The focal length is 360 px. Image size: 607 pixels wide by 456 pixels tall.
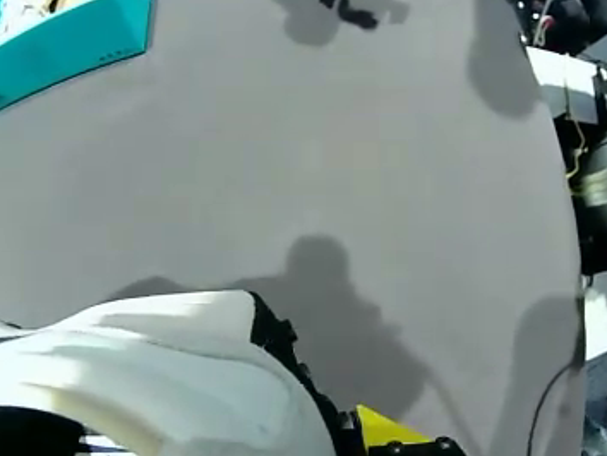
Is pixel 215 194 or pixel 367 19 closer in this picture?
pixel 215 194

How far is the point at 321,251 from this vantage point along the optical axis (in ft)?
1.385

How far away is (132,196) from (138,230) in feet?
0.145

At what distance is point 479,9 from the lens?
1.621 feet

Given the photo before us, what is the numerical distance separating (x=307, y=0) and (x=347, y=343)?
48.8cm

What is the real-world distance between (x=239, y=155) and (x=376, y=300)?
24.1 centimetres

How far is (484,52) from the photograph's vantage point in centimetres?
48.0

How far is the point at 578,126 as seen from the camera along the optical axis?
730 mm

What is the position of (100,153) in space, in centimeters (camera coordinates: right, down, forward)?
(-27.0, -10.6, 42.3)

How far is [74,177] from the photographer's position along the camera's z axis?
1.366 feet

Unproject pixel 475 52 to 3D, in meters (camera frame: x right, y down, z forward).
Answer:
(0.259, -0.287, 0.478)

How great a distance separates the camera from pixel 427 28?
1.569 feet

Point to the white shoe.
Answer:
[95, 432]

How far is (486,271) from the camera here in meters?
0.430

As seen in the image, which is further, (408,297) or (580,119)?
(580,119)

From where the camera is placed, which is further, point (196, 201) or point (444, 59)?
point (444, 59)

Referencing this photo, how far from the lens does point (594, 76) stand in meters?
0.750

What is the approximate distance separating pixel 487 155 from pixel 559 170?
0.463ft
